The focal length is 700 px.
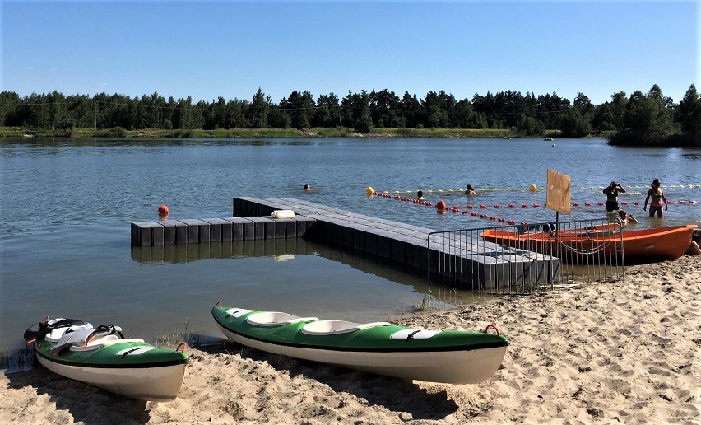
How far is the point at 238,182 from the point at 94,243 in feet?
79.9

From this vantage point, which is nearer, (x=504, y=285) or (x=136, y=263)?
(x=504, y=285)

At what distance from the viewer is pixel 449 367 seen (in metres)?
7.14

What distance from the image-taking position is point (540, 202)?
32.1m

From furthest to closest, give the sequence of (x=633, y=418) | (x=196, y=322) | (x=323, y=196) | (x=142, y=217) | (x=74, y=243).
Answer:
(x=323, y=196) > (x=142, y=217) > (x=74, y=243) > (x=196, y=322) > (x=633, y=418)

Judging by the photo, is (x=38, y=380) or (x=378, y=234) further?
(x=378, y=234)

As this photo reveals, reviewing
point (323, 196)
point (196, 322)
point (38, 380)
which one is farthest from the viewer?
point (323, 196)

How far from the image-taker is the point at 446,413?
6.98 meters

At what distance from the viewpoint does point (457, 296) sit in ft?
41.7

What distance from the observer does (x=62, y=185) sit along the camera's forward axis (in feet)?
122

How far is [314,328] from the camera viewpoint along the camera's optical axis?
28.5 feet

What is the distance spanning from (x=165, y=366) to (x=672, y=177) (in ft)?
155

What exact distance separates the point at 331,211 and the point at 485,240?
24.6 feet

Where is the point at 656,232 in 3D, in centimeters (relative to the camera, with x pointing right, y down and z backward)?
(705, 47, -1609)

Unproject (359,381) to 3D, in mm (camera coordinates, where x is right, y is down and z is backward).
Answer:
(97, 1905, -7855)

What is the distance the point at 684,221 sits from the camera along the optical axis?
2439 centimetres

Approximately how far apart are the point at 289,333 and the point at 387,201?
23234 millimetres

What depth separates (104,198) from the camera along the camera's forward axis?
31.4 meters

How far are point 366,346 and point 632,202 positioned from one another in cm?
2699

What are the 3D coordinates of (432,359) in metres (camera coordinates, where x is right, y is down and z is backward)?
(0.84, 1.51, -7.18)

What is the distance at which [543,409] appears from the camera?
6.96m

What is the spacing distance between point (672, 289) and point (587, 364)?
4443mm

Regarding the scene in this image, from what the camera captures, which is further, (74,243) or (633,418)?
(74,243)
